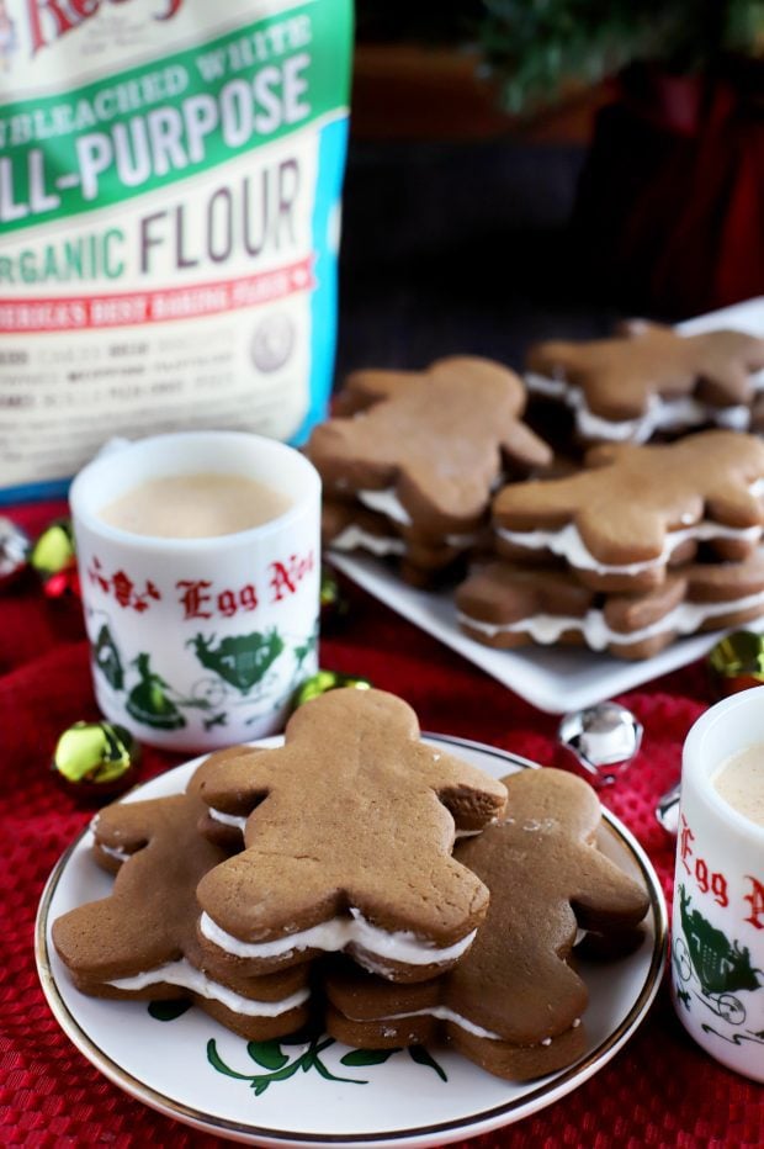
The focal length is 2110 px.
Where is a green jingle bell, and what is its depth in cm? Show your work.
Pixel: (96, 760)
Endpoints: (52, 761), (139, 758)
Apparent size = √((139 − 52)² + (761 − 758)²) = 87 px
Physical size ≈ 2.6 cm
Distance from the camera = focal length × physical size ÷ apparent size = 2110 × 2.6 ÷ 87 = 63.1 cm
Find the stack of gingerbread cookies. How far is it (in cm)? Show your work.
Pixel: (359, 891)
Endpoints: (63, 916), (645, 911)
Apparent size = √((645 − 63)² + (916 − 911)²) = 582 px
Physical size ≈ 14.3 cm
Distance from the camera = focal length × physical size ÷ apparent size = 2110 × 14.3 ÷ 582 = 51.8 cm
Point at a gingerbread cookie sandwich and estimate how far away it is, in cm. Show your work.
Pixel: (513, 941)
Endpoints: (429, 1042), (599, 808)
Apparent size = √((599 − 429)² + (1042 − 808)²) = 289 px
Physical size ≈ 7.1 cm
Distance from the camera = focal length × physical size ÷ apparent size = 2110 × 7.1 ÷ 289 = 51.8 cm
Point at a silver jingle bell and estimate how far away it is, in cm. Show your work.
Pixel: (598, 742)
Endpoints: (555, 761), (641, 724)
Apparent size = √((641 − 555)² + (761 − 724)²) = 94 px
Physical size ≈ 2.8 cm
Distance from the camera = focal length × physical size ÷ apparent size = 2110 × 2.8 ÷ 94 = 62.9 cm
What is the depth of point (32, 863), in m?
0.604
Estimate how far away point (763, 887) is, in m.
0.488
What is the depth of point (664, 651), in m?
0.677
